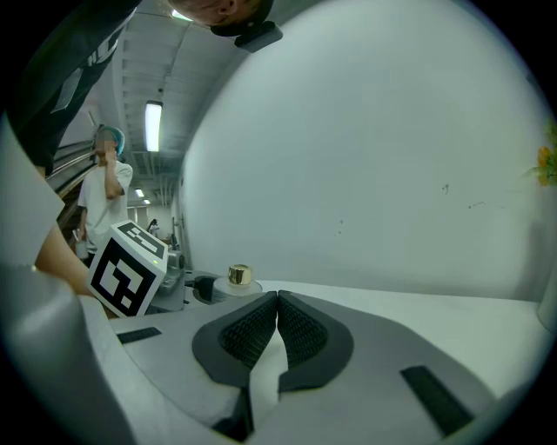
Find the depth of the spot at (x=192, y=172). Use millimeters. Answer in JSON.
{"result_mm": 1468}
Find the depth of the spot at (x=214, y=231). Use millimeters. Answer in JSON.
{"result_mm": 932}
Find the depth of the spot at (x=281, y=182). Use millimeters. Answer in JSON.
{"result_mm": 435}
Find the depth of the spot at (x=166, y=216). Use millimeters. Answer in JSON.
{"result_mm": 4503}
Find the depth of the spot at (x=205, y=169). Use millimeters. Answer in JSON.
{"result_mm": 1045}
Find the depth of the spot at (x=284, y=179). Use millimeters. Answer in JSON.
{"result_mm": 426}
